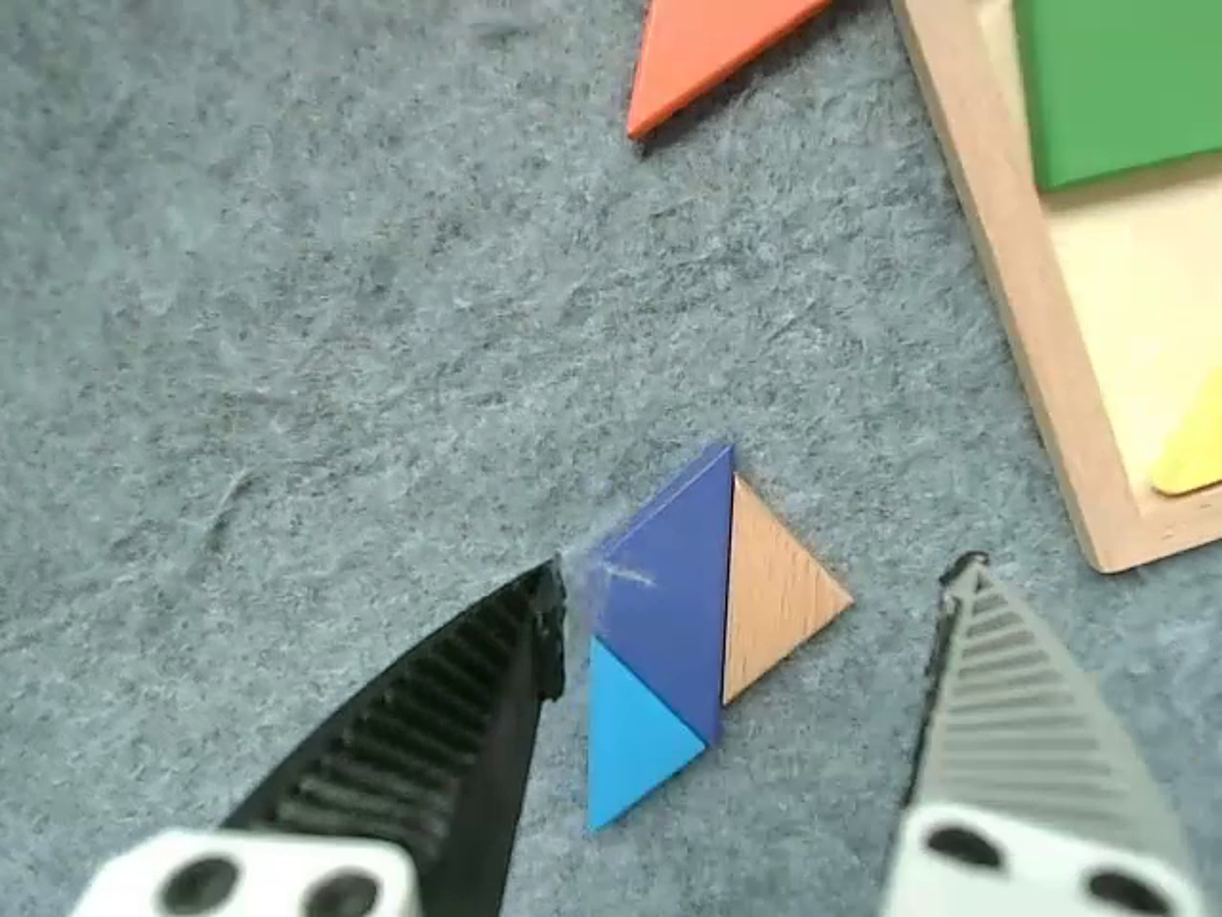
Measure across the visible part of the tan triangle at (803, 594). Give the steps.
Physical size ≈ 2.4 cm
Edges: (730, 591), (852, 597)
Apparent size = √((852 - 730)² + (597 - 591)²) = 122 px
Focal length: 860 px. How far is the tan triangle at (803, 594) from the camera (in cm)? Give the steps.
Depth = focal length × physical size / apparent size = 860 × 2.4 / 122 = 16.9 cm
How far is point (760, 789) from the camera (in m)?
0.19
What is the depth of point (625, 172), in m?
0.16
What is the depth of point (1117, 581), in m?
0.17
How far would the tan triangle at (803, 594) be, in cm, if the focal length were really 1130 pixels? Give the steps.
Depth = focal length × physical size / apparent size = 1130 × 2.4 / 122 = 22.2 cm
